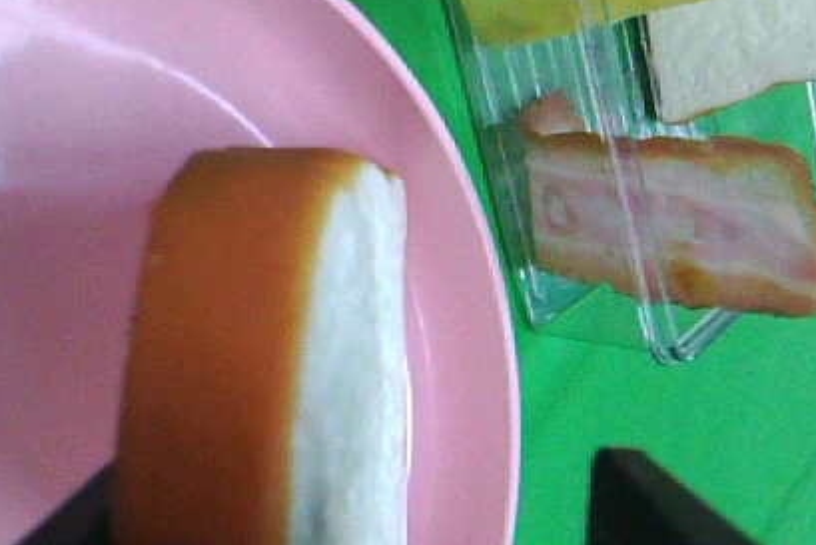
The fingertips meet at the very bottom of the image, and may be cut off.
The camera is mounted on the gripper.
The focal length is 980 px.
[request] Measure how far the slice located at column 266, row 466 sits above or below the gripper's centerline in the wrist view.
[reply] 3 cm up
